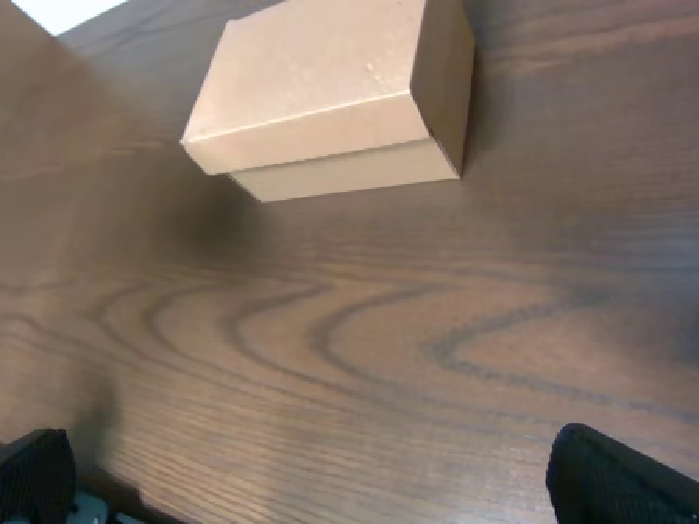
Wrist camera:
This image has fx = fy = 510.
Compared with the jaws, the box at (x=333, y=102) is off to the right.
The axial distance from the jaws to the box is 27.5 centimetres.
The vertical component of the box's offset from the gripper axis, in the wrist image, is 3.9 centimetres up.
